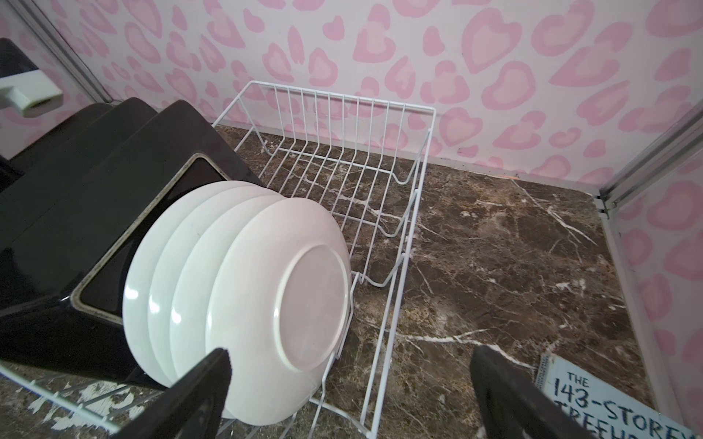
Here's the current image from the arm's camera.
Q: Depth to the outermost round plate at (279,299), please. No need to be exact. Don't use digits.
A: Twenty centimetres
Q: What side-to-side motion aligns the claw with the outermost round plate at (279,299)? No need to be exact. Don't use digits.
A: Left five centimetres
